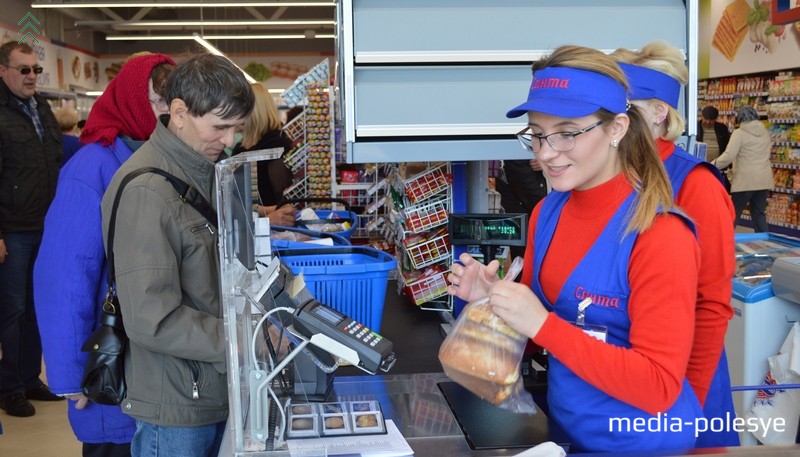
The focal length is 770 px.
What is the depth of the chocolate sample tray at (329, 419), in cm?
155.6
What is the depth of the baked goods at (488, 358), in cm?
147.9
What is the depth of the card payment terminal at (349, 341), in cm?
141.9
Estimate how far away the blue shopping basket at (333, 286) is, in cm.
220.9
